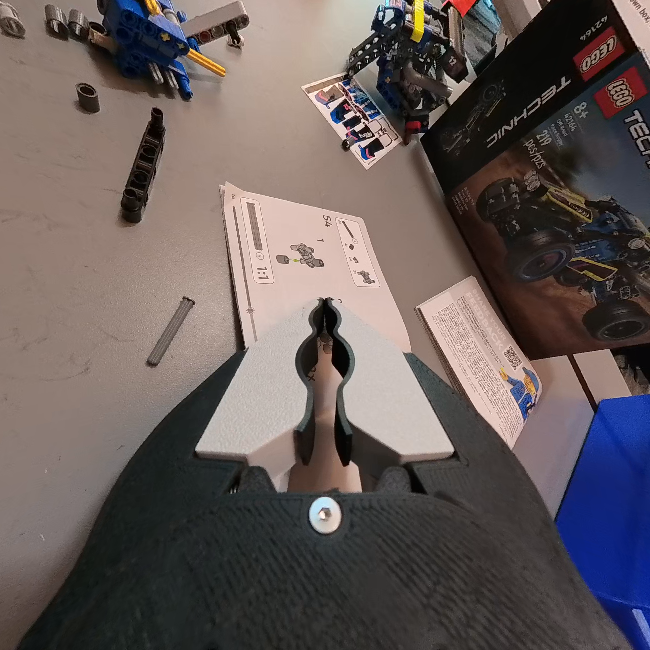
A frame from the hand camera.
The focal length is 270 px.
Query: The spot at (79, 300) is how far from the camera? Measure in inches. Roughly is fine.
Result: Maybe 4 inches.
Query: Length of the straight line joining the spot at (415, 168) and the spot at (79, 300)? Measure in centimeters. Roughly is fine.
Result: About 29 centimeters, straight-line.
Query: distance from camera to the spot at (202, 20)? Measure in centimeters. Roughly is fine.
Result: Estimated at 15 centimeters.
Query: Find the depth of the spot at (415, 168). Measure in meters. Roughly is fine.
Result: 0.27 meters or so.
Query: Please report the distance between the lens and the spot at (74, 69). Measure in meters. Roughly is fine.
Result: Roughly 0.13 meters from the viewpoint.
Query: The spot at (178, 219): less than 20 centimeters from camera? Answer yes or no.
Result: yes
